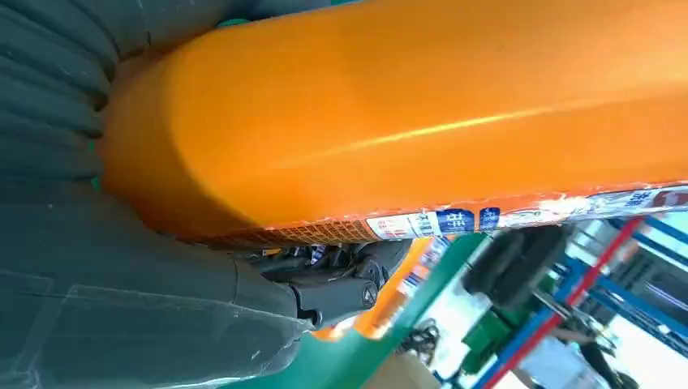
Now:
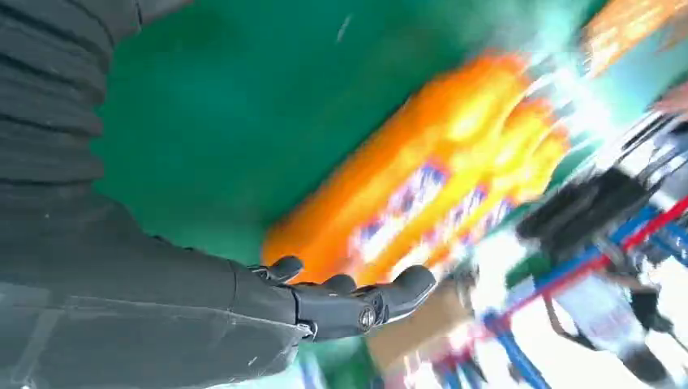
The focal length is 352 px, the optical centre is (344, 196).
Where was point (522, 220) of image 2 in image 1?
[467, 274]
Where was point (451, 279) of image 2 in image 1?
[413, 344]
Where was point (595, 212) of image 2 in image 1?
[527, 258]
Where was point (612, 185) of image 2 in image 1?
[535, 232]
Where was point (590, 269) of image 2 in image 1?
[547, 332]
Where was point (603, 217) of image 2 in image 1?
[535, 262]
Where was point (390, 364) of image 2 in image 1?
out of view
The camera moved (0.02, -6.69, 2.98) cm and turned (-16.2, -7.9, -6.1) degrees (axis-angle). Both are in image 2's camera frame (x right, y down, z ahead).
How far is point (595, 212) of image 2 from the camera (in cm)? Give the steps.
Match in image 1: (527, 258)
Lens distortion: small
With the camera's turn undone = (527, 258) rotated by (16.2, 7.9, 6.1) degrees = (587, 182)
Shift in y = 182 - 212 = -30 px
Pixels from centre = 182 - 196 = -14 px
Depth = (focal length · move down - pixels from centre · move ahead) / shift = (352 · (-6.69) - (-14) · 2.98) / (-30) = (-2354.88 - (-41.72)) / (-30) = -2313.16 / (-30) = 77.1 cm
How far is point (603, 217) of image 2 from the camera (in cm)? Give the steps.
Match in image 1: (535, 262)
Lens distortion: small
With the camera's turn undone = (535, 262) rotated by (16.2, 7.9, 6.1) degrees = (595, 187)
Shift in y = 187 - 217 = -30 px
Pixels from centre = 187 - 196 = -9 px
Depth = (focal length · move down - pixels from centre · move ahead) / shift = (352 · (-6.69) - (-9) · 2.98) / (-30) = (-2354.88 - (-26.82)) / (-30) = -2328.06 / (-30) = 77.6 cm
